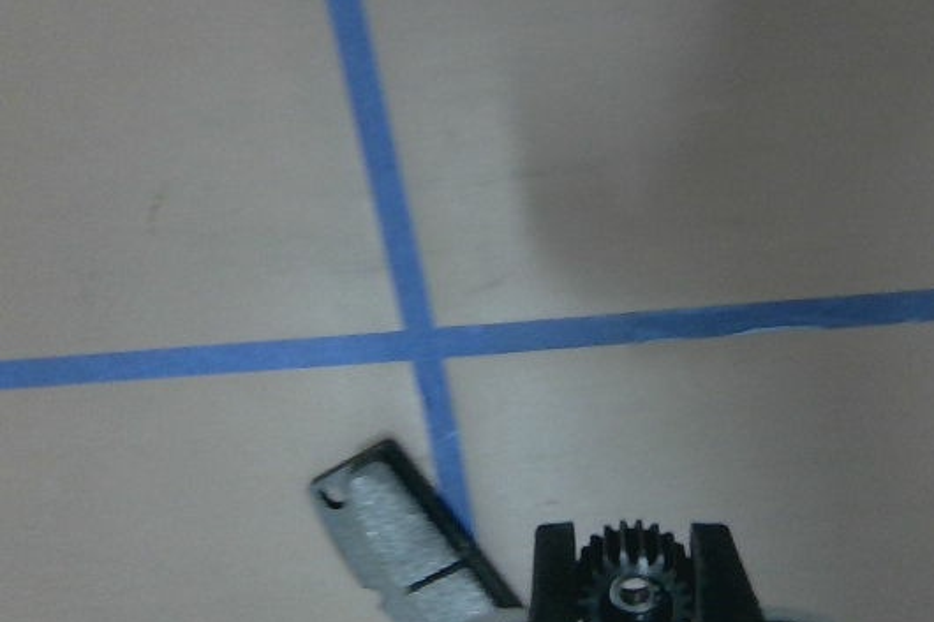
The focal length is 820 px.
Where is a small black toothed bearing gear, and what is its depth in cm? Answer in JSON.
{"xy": [637, 573], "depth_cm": 14.0}
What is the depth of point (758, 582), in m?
0.279
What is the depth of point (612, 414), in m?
0.264
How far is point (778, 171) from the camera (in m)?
0.238
